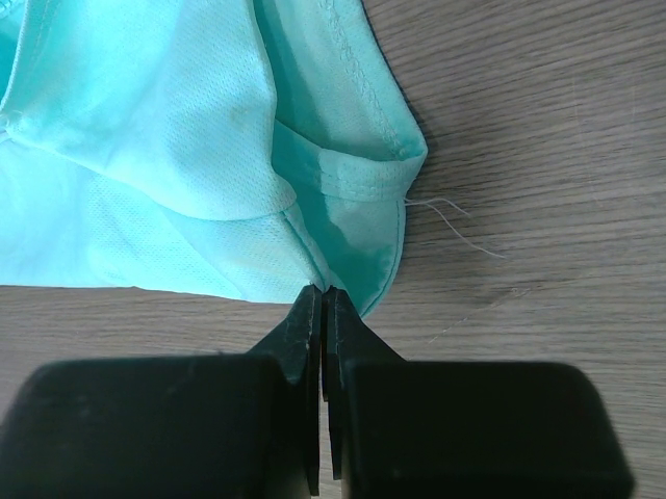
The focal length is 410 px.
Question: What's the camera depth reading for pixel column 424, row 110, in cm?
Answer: 13.3

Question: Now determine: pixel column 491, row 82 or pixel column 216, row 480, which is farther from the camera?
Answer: pixel column 491, row 82

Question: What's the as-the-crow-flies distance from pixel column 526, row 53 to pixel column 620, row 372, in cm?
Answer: 10.9

